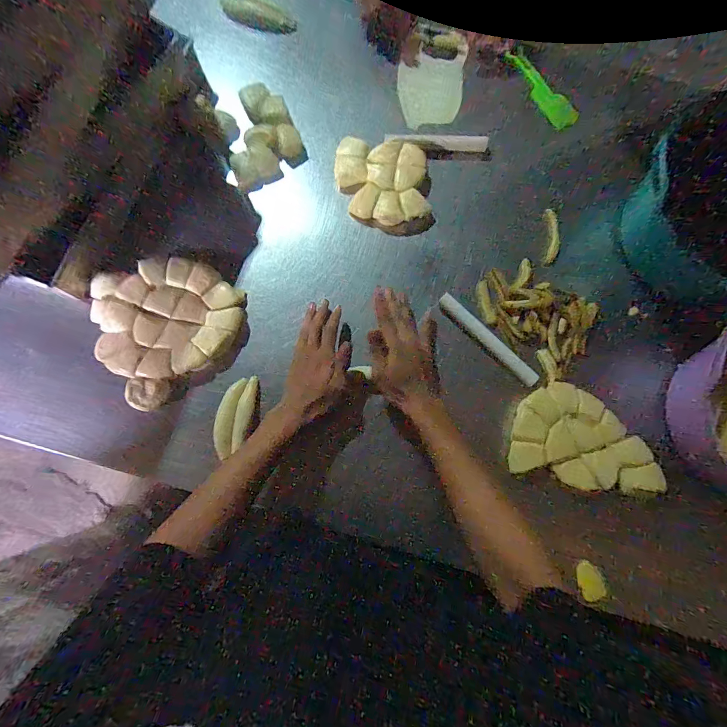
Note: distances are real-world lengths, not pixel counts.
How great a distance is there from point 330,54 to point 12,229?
0.57 metres

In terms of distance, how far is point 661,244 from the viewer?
1.785 ft

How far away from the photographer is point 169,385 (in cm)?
51.5

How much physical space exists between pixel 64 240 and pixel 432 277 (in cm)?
52.0

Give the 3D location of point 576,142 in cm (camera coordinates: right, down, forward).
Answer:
(35.1, -36.3, 60.1)

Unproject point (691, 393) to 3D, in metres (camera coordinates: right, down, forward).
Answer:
(0.449, 0.041, 0.500)

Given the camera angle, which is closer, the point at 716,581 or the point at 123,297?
the point at 716,581

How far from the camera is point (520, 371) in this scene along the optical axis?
0.54m

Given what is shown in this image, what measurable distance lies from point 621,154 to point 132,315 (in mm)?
766

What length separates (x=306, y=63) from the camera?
0.65 metres

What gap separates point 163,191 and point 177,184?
2.4cm

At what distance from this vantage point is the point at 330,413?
0.47 metres

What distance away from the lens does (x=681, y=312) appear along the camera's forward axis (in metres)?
0.53

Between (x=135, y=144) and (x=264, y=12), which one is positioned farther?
(x=264, y=12)

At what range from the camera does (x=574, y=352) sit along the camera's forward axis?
55.1 cm

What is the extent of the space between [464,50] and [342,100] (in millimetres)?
236

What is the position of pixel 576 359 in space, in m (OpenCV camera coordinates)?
(0.320, -0.007, 0.550)

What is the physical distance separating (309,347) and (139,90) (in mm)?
408

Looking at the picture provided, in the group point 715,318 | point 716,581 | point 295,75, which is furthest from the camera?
point 295,75

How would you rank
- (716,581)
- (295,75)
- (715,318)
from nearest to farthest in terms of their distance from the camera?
(716,581) < (715,318) < (295,75)

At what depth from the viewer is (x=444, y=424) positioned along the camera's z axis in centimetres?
48.5

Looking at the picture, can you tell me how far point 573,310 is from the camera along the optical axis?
1.818 ft
